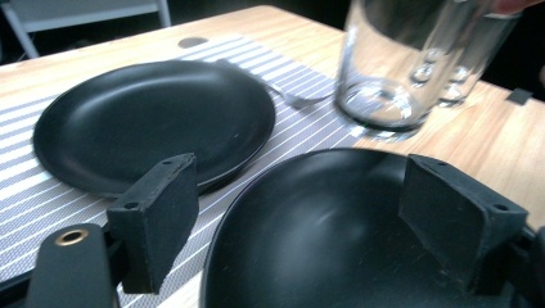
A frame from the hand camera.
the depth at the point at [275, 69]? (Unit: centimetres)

39.7 centimetres

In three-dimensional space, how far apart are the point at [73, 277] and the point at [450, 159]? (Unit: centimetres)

31.7 centimetres

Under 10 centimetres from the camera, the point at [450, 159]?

nope

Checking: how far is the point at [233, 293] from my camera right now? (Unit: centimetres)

14.9 centimetres

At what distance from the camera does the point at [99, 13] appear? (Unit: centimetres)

150.6 centimetres

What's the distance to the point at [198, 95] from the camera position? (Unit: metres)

0.318 metres

